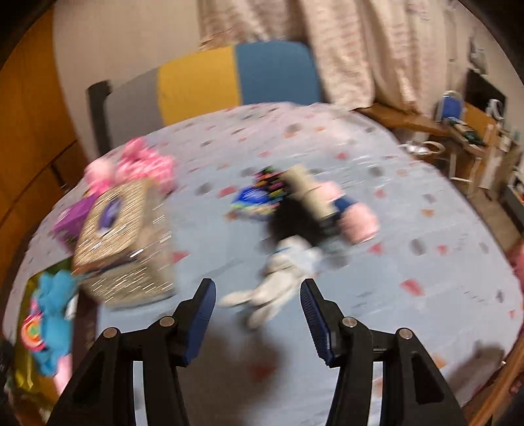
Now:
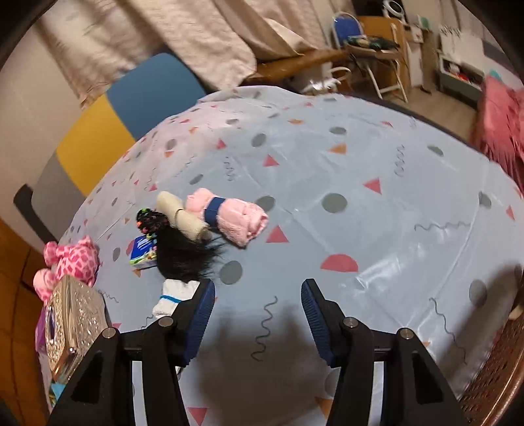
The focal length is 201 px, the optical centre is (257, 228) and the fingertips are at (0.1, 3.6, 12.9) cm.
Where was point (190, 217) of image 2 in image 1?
[320, 200]
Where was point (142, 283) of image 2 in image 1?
[235, 229]
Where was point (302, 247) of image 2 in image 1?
[389, 266]
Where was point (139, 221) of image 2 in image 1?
[265, 177]
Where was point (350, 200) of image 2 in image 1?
[428, 251]
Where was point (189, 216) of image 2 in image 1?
[321, 199]
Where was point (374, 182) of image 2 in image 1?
[443, 247]
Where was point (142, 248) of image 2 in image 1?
[247, 199]
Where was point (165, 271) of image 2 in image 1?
[278, 231]
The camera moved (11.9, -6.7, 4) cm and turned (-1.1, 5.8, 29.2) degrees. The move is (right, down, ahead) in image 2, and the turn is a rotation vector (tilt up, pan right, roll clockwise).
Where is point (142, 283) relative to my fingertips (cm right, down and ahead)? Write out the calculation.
Match in image 1: (235, 229)
Lens distortion: too large to triangulate
Estimated depth ≈ 27.5 cm
Right of the camera ≈ -18.3 cm
Down from the camera ≈ 8.7 cm
From the fingertips = (right, down, depth) − fingertips = (-18.3, 8.7, 27.5) − (0.1, 3.6, 12.9) = (-18.4, 5.1, 14.6) cm
Is that point where the fingertips would close? no
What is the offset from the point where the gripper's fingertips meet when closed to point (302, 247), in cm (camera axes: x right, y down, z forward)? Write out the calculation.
Match in image 1: (389, 266)
Lens distortion: too large to triangulate
Estimated depth ≈ 21.5 cm
Right of the camera = (x − centre x) × depth ÷ focal length = (302 − 257) × 21.5 ÷ 201 = 4.8 cm
Down from the camera = (y − centre y) × depth ÷ focal length = (247 − 228) × 21.5 ÷ 201 = 2.0 cm
From the fingertips = (right, down, depth) − fingertips = (4.8, 2.0, 21.5) − (0.1, 3.6, 12.9) = (4.7, -1.6, 8.6) cm
Is that point where the fingertips would close? no
